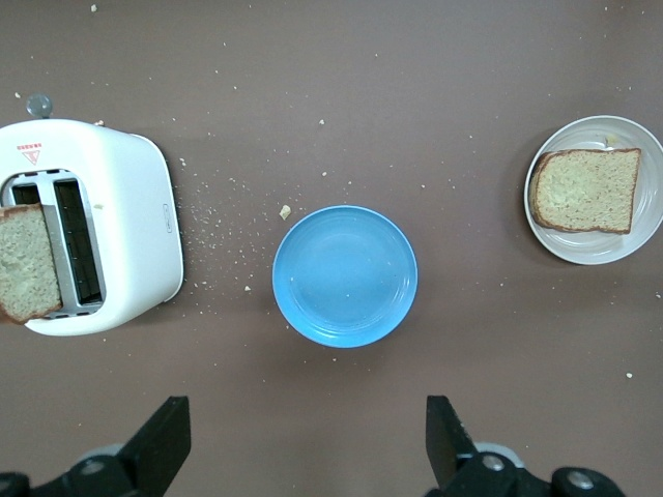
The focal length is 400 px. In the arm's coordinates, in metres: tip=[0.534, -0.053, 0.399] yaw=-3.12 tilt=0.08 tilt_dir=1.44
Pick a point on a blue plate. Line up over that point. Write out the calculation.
Blue plate: at (344, 276)
Spot straight below the gripper: (331, 250)
Gap right in the image ~ 0.018 m
Gap up in the image ~ -0.038 m
Image right, in the arm's axes = (cos(yaw), sin(yaw)) = (cos(-3.12), sin(-3.12)) = (-1.000, -0.022)
Image up, in the arm's axes = (-sin(yaw), cos(yaw)) = (0.022, -1.000)
Move = gap right * image right + gap up * image up = 0.018 * (-1.000, -0.022) + (-0.038) * (0.022, -1.000) = (-0.019, 0.038) m
Target = tip + move = (0.534, -0.053) + (-0.019, 0.038) = (0.515, -0.015) m
Length of the move = sqrt((-0.019)**2 + 0.038**2) = 0.042 m
Lined up to begin with (within 0.02 m)? 0.042 >= 0.02, so no
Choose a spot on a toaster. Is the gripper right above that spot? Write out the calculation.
Toaster: at (99, 180)
Spot straight below the gripper: (331, 250)
Gap right in the image ~ -0.223 m
Gap up in the image ~ 0.098 m
Image right, in the arm's axes = (cos(yaw), sin(yaw)) = (cos(-3.12), sin(-3.12)) = (-1.000, -0.022)
Image up, in the arm's axes = (-sin(yaw), cos(yaw)) = (0.022, -1.000)
Move = gap right * image right + gap up * image up = -0.223 * (-1.000, -0.022) + 0.098 * (0.022, -1.000) = (0.225, -0.093) m
Target = tip + move = (0.534, -0.053) + (0.225, -0.093) = (0.759, -0.146) m
Length of the move = sqrt(0.225**2 + (-0.093)**2) = 0.243 m
Lined up (within 0.02 m)? 0.243 >= 0.02, so no
